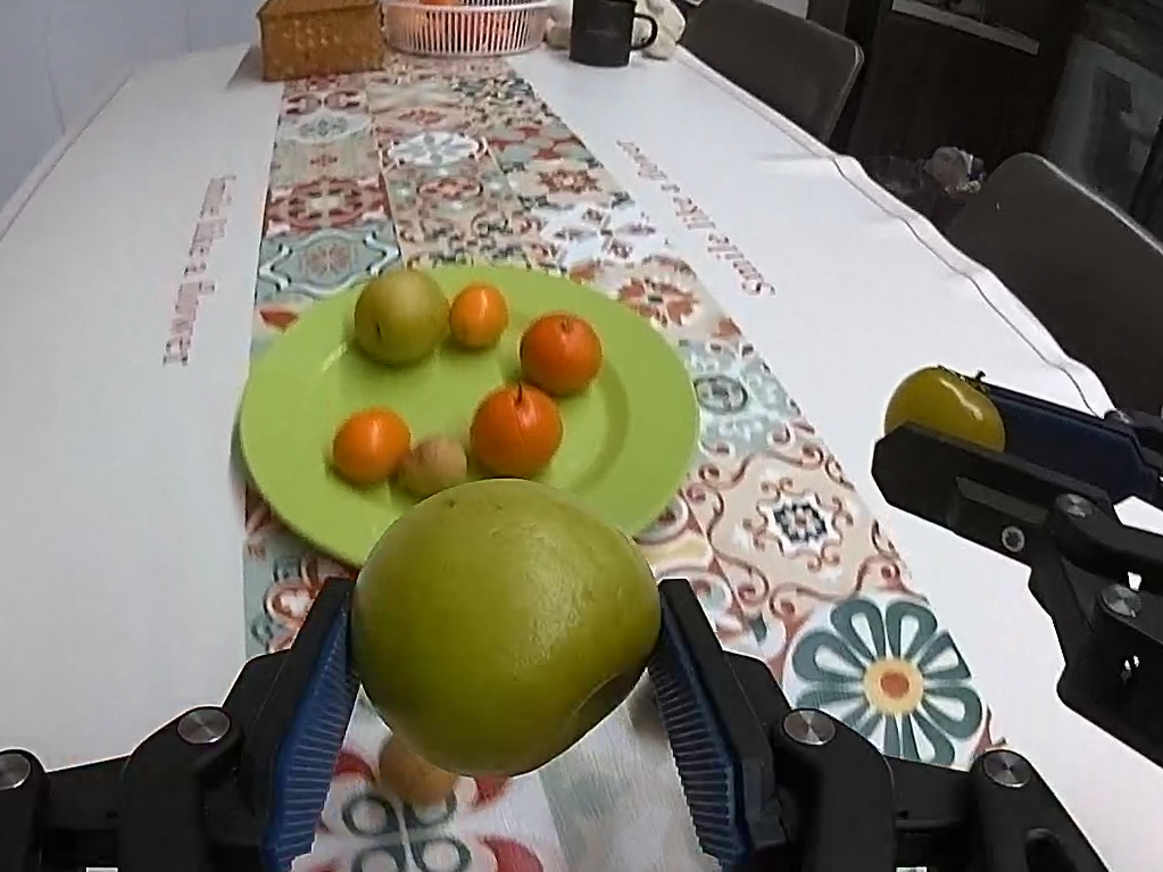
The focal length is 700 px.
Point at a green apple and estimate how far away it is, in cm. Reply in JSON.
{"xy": [503, 621], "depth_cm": 9.0}
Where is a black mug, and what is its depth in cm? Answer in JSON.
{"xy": [598, 16], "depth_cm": 80.4}
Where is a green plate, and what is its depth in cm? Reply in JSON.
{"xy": [623, 457], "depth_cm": 31.3}
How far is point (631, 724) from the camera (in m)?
0.233
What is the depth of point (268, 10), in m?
0.741
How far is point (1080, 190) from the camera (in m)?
0.426
